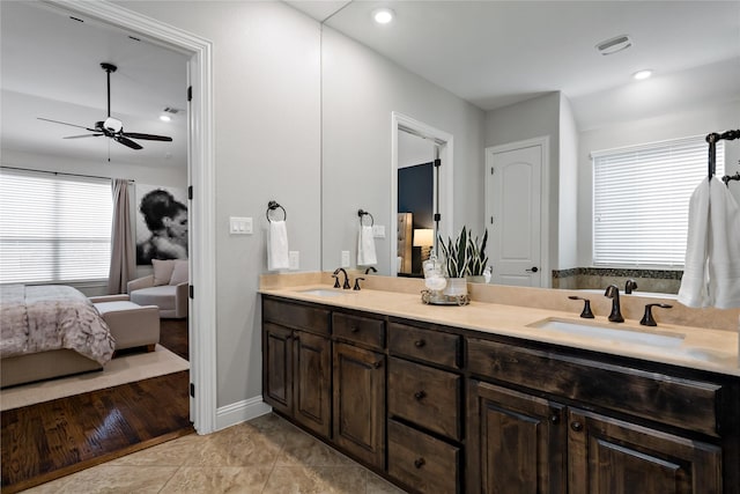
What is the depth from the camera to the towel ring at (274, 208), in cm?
247.3
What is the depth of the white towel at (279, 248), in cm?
240.0
